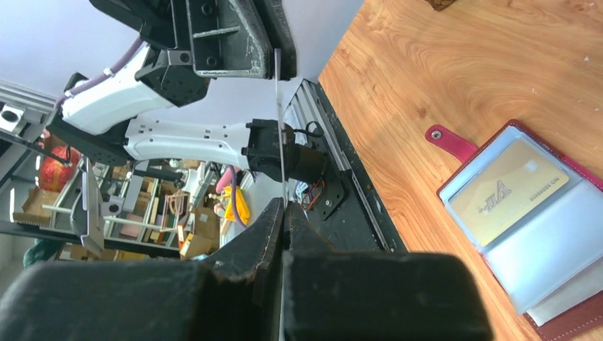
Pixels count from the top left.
Between the spot at <513, 275> and the spot at <240, 244>, the more distant from the lens is the spot at <513, 275>.
Seen from the camera, of the spot at <23, 173> and the spot at <154, 26> the further one is the spot at <23, 173>.
The estimated depth of the spot at <396, 103> from the camera is 0.438 meters.
Of the spot at <285, 232> and the spot at <463, 124>, the one farther from the camera is the spot at <463, 124>.
The distance of the spot at <240, 244> from the spot at <513, 275> is about 0.243 meters.
The distance from the spot at <154, 26> to the spot at <285, 232> is 0.256 meters.
